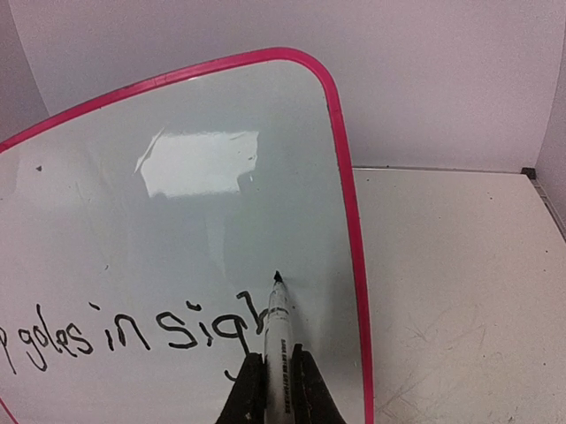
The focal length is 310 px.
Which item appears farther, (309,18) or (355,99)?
(355,99)

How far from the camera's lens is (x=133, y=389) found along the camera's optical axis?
16.3 cm

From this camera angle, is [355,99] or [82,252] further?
[355,99]

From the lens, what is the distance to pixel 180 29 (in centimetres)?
44.8

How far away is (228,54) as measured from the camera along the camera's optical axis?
0.466 m

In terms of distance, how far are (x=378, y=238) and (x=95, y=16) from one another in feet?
2.167

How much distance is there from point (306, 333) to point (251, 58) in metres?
0.136

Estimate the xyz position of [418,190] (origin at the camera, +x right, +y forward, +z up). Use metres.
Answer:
(0.221, 0.440, 0.036)

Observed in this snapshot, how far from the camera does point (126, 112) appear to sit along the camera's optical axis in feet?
0.419

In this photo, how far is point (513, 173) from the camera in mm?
458

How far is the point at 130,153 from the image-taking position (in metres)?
0.132

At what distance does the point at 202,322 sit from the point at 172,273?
31mm

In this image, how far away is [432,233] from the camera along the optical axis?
1.211 feet

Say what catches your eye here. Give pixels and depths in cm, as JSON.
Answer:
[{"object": "white marker", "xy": [276, 331], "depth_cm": 10.5}, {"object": "whiteboard", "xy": [195, 222], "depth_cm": 14.0}]

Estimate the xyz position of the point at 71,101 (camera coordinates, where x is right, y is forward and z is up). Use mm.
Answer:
(-514, 607, 280)

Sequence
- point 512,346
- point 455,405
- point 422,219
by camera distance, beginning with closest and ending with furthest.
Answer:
point 455,405
point 512,346
point 422,219

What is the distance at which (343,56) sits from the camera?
426mm

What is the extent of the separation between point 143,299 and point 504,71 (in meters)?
0.552
